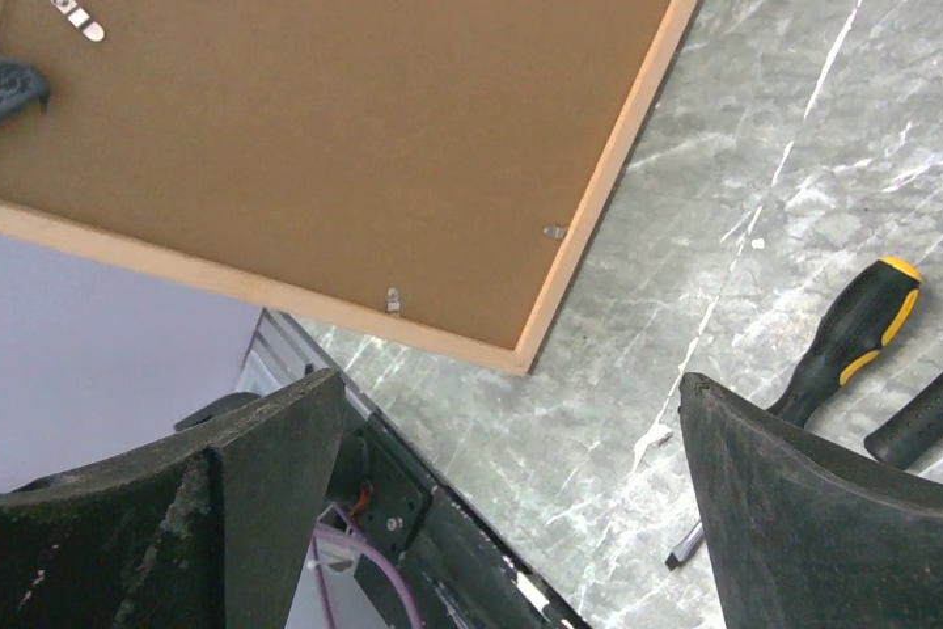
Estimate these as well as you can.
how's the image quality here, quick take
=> Well lit, slightly soft and grainy
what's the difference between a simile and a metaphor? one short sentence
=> A simile compares using "like" or "as", while a metaphor says one thing is another.
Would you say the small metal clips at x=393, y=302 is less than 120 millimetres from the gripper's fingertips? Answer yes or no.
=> no
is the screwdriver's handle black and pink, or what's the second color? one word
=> Yellow
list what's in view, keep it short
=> Wood-edged brown board, metal clips, screwdriver, another black handle, purple cable, marbled surface, black gripper fingers
